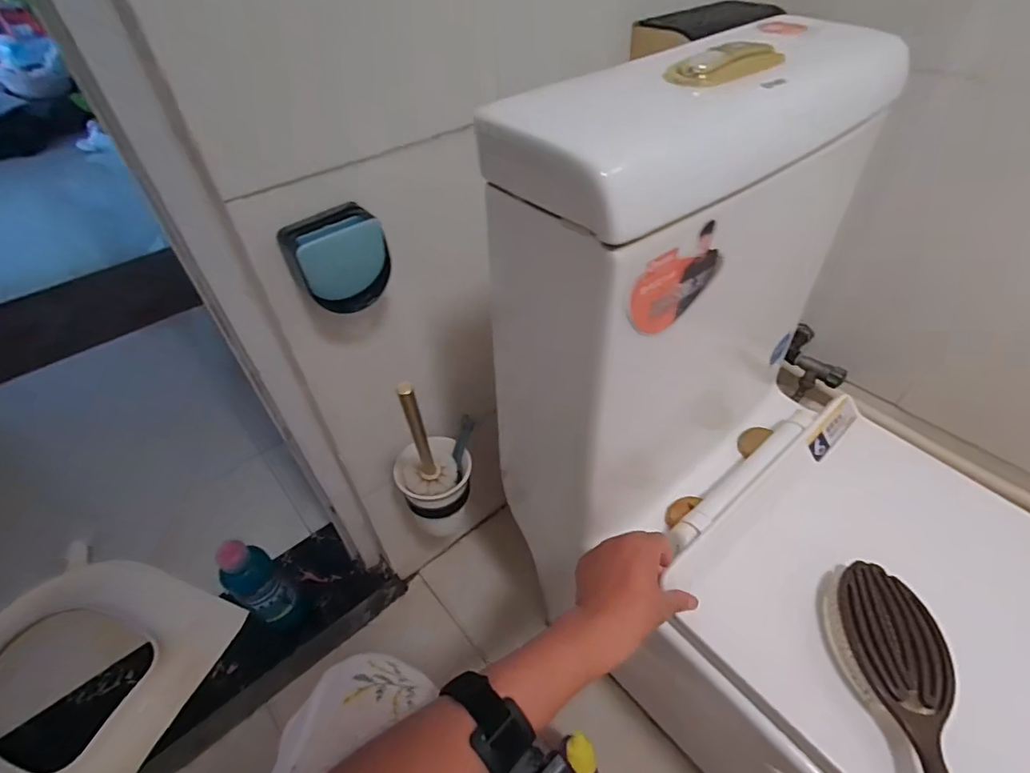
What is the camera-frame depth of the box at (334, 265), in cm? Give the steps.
Edge pixels: (320, 212), (360, 310)
Actual size across the view ≈ 10.5 cm
Size in the image = √((360 − 320)² + (310 − 212)²) = 106 px
Focal length ≈ 500 px
Depth = focal length × actual size / size in the image = 500 × 10.5 / 106 = 49.5 cm
